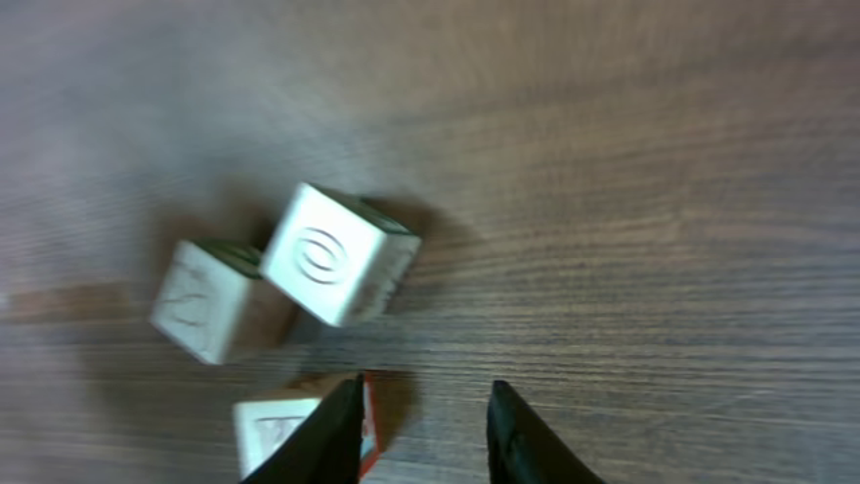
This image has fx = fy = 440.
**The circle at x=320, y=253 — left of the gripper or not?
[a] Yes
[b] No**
a

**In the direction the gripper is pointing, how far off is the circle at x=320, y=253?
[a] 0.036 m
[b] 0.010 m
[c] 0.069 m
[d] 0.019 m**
a

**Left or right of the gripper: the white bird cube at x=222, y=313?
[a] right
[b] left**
b

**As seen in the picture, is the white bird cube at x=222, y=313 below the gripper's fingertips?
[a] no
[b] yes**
a

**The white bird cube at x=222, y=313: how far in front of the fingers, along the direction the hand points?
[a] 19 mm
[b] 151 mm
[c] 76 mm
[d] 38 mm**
d

